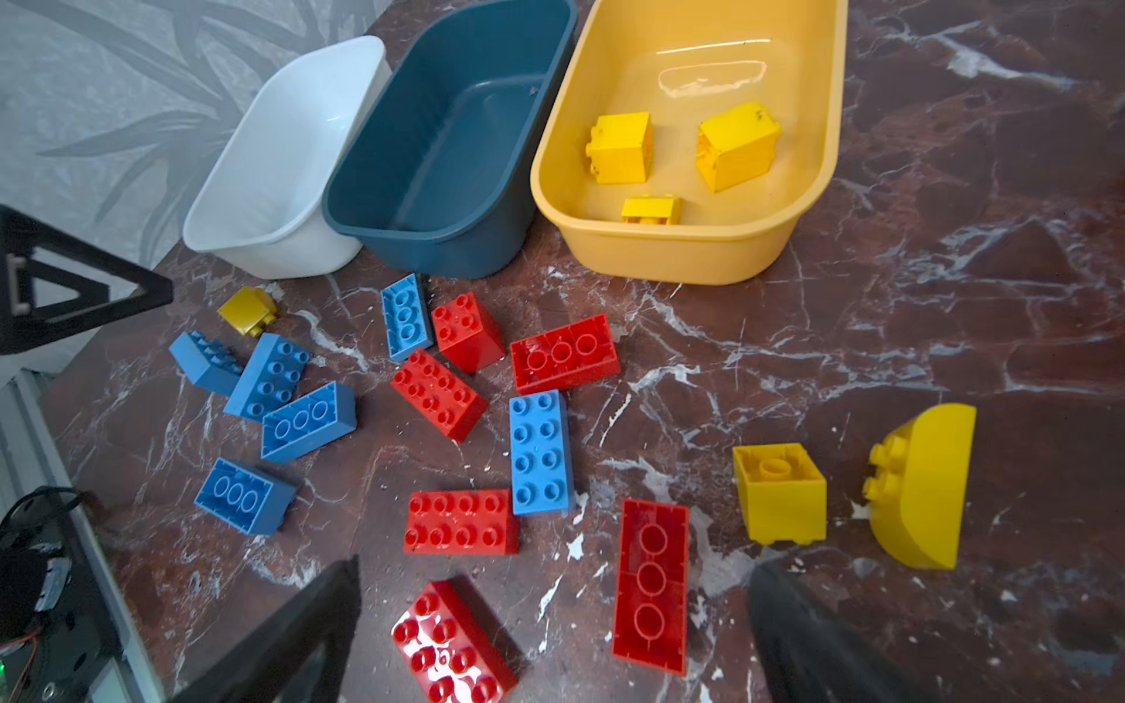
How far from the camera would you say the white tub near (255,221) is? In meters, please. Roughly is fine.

~0.41 meters

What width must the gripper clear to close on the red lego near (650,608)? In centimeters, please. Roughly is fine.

~3 centimeters

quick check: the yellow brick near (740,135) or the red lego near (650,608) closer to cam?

The red lego

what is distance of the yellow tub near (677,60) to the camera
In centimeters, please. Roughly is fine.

~34 centimeters

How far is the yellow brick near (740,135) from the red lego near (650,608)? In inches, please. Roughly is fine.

~10 inches

